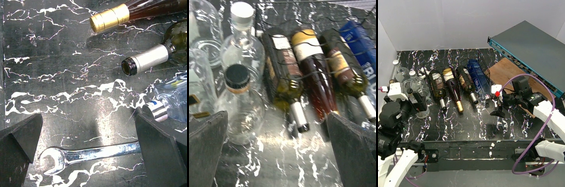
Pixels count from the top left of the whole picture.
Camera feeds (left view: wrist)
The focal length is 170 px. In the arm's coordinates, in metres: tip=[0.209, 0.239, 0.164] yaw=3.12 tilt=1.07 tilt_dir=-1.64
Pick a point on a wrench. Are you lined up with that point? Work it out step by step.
Wrench: at (88, 156)
Where the gripper would land if lowered straight down: (81, 122)
Gap right in the picture ≈ 0.013 m
Gap up in the picture ≈ -0.057 m
Picture right, in the arm's axes = (cos(yaw), sin(yaw)) = (cos(3.12), sin(3.12)) = (-1.000, 0.022)
Picture up, in the arm's axes = (-sin(yaw), cos(yaw)) = (-0.022, -1.000)
Move = gap right × picture right + gap up × picture up = 0.013 × (-1.000, 0.022) + (-0.057) × (-0.022, -1.000) = (-0.012, 0.057) m
New position = tip + move = (0.209, 0.239) + (-0.012, 0.057) = (0.197, 0.296) m
Length of the move = √((-0.012)² + 0.057²) = 0.058 m
Lined up (within 0.02 m)? 0.058 ≥ 0.02, so no
